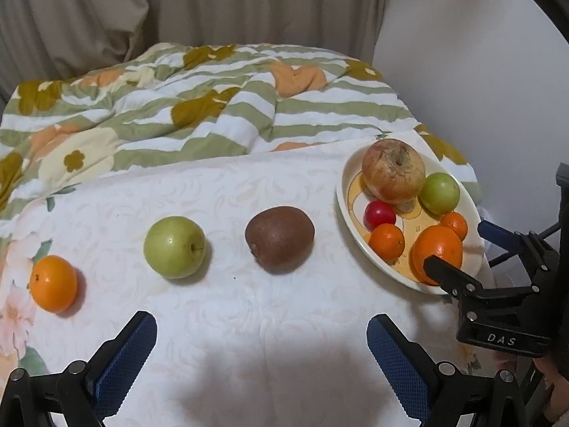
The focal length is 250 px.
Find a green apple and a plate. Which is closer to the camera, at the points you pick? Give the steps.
Green apple: pixel (174, 247), depth ≈ 19.0 cm
Plate: pixel (350, 221), depth ≈ 21.6 cm
Depths: 19.0 < 21.6
Closer: green apple
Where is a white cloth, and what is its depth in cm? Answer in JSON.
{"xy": [257, 360], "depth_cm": 19.2}
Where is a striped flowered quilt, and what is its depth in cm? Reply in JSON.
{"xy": [200, 103], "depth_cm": 59.3}
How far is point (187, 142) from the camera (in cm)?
49.6
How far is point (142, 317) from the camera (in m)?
0.096
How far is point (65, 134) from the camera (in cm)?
56.0
